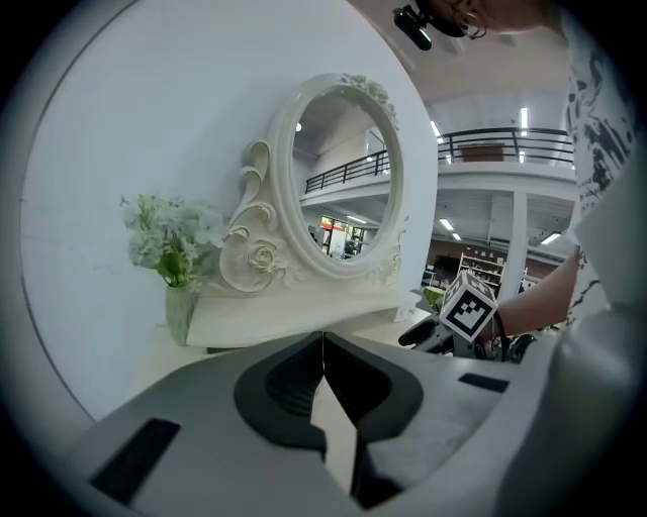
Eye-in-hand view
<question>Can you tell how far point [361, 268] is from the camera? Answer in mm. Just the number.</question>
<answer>482</answer>
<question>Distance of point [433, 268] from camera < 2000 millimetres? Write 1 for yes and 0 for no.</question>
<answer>0</answer>
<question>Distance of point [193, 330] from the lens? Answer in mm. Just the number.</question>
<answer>172</answer>
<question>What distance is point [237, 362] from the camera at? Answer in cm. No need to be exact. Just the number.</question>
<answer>6</answer>
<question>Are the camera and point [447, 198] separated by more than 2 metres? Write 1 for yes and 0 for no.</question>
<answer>1</answer>
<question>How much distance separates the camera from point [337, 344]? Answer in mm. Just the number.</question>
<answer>86</answer>
